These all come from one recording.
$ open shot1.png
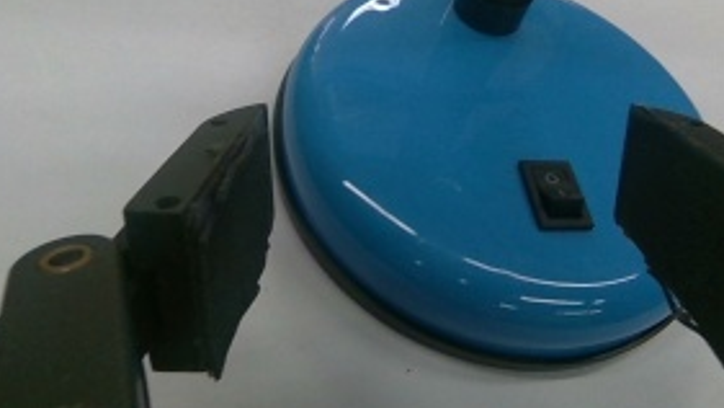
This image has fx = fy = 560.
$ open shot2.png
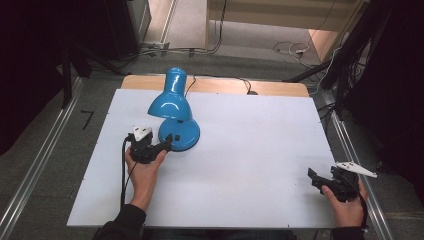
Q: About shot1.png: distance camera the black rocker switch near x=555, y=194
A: approximately 144 millimeters
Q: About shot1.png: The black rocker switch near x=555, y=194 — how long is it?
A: approximately 20 millimeters
